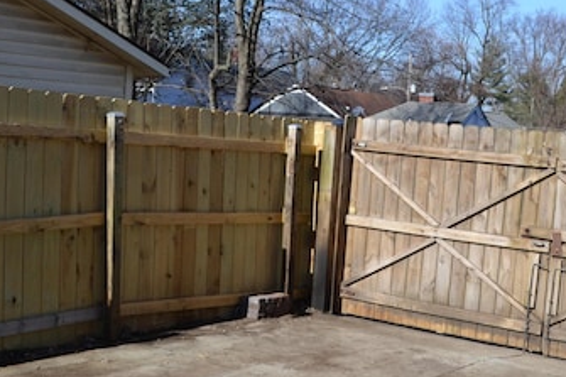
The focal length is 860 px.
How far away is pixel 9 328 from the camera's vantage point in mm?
6538

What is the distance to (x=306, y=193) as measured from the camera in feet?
29.8

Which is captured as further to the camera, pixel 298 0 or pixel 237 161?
pixel 298 0

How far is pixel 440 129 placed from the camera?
27.0ft

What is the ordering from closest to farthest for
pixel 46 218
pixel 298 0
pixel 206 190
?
pixel 46 218, pixel 206 190, pixel 298 0

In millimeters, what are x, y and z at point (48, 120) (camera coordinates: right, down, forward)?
(-1798, -523, 6673)

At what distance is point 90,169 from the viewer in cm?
707

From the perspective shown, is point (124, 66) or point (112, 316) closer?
point (112, 316)

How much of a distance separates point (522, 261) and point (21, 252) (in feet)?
14.0

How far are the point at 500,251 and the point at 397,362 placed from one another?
153 centimetres

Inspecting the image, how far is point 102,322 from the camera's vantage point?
23.9 ft

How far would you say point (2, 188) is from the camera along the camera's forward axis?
6.41 meters

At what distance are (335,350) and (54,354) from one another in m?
2.28

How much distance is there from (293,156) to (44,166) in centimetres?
286

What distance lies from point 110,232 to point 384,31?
1315 cm

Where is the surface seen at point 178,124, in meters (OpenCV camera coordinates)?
(-0.94, -0.58, 7.77)

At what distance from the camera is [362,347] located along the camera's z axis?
759cm

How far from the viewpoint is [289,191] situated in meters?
8.82

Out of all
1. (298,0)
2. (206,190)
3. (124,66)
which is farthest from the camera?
(298,0)

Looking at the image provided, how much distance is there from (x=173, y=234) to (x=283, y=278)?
5.16 feet

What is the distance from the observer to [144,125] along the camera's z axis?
24.5 ft

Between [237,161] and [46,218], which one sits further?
[237,161]

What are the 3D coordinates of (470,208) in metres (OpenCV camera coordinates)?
(1.76, 0.19, 8.02)
